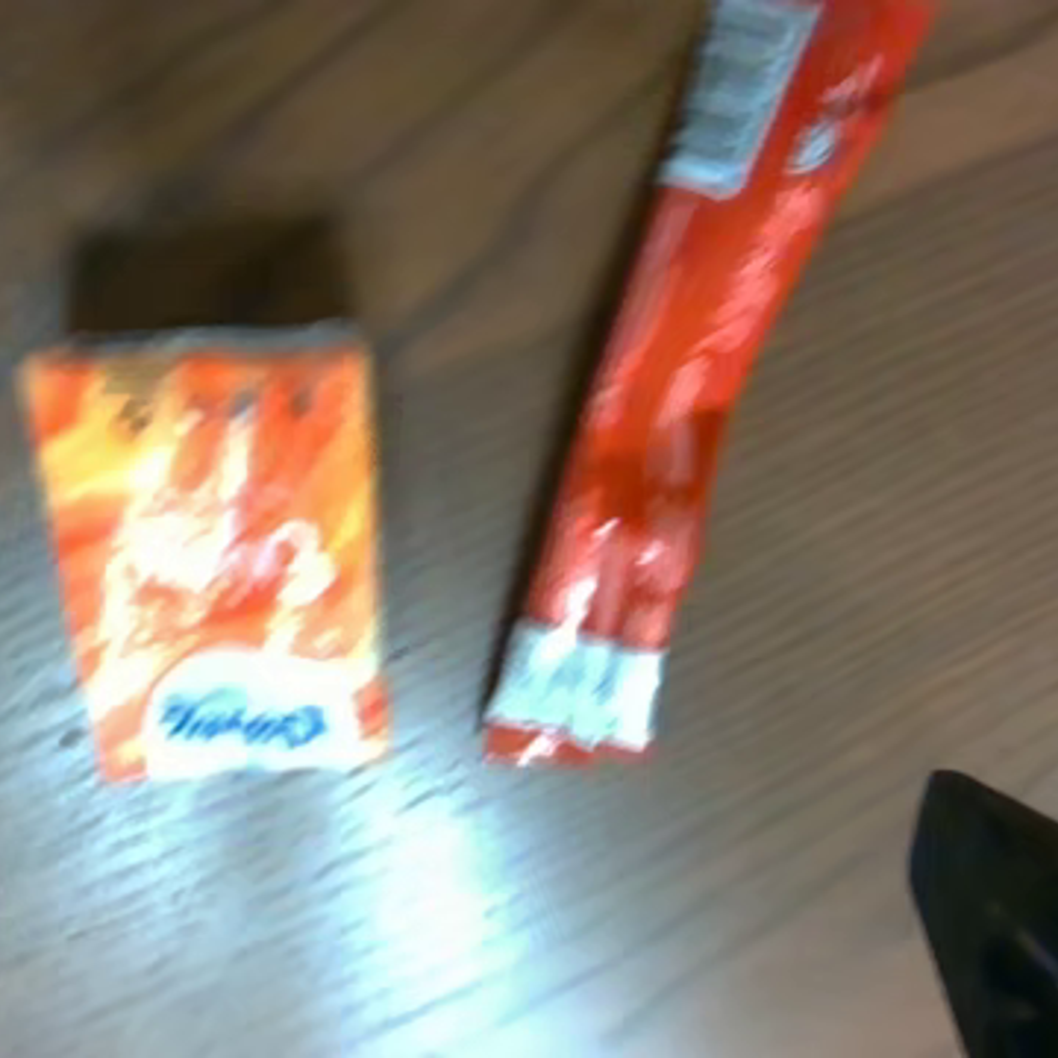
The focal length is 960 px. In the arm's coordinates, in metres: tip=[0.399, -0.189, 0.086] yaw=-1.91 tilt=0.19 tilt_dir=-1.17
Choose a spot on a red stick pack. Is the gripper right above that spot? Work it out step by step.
Red stick pack: pixel (712, 351)
Spot straight below the gripper: (374, 631)
Error right in the picture: about 0.062 m
Error up in the picture: about 0.041 m
Picture right, in the arm's axes = (cos(yaw), sin(yaw)) = (cos(-1.91), sin(-1.91)) = (-0.333, -0.943)
Picture up, in the arm's axes = (-sin(yaw), cos(yaw)) = (0.943, -0.333)
Move = error right * picture right + error up * picture up = 0.062 * (-0.333, -0.943) + 0.041 * (0.943, -0.333) = (0.018, -0.072) m
New position = tip + move = (0.399, -0.189) + (0.018, -0.072) = (0.417, -0.261) m
Length of the move = sqrt(0.018^2 + (-0.072)^2) = 0.074 m
Lined up (within 0.02 m)? 0.074 >= 0.02, so no
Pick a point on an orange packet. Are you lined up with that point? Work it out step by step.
Orange packet: pixel (207, 559)
Spot straight below the gripper: (374, 631)
Error right in the picture: about -0.026 m
Error up in the picture: about 0.012 m
Picture right, in the arm's axes = (cos(yaw), sin(yaw)) = (cos(-1.91), sin(-1.91)) = (-0.333, -0.943)
Picture up, in the arm's axes = (-sin(yaw), cos(yaw)) = (0.943, -0.333)
Move = error right * picture right + error up * picture up = -0.026 * (-0.333, -0.943) + 0.012 * (0.943, -0.333) = (0.020, 0.021) m
New position = tip + move = (0.399, -0.189) + (0.020, 0.021) = (0.419, -0.168) m
Length of the move = sqrt(0.020^2 + 0.021^2) = 0.029 m
Lined up (within 0.02 m)? 0.029 >= 0.02, so no
